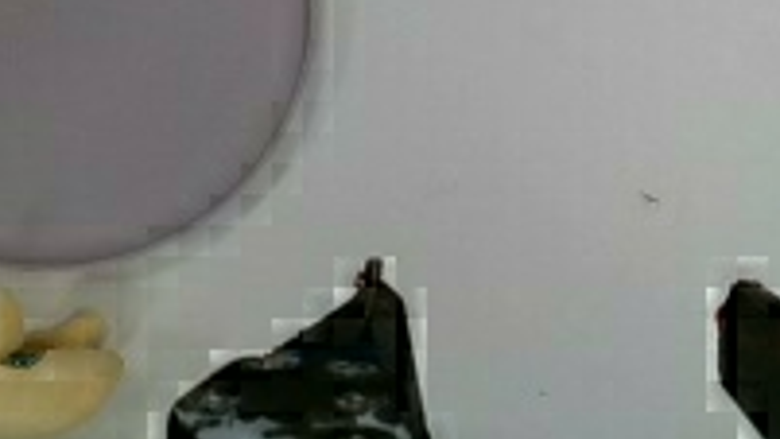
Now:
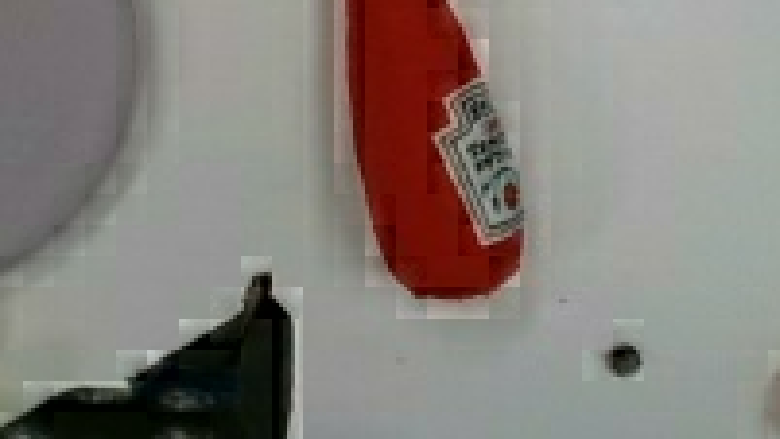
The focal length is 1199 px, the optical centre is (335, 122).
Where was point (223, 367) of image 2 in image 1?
on the gripper
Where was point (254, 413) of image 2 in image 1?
on the gripper
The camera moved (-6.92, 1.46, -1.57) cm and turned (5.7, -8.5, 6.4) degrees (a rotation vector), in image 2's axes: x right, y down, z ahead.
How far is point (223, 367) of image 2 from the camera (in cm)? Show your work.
Match in image 1: it moves with the camera, so can't triangulate
Estimated depth: about 13.1 cm
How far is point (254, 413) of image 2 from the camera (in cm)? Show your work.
Match in image 1: it moves with the camera, so can't triangulate
Estimated depth: about 12.3 cm
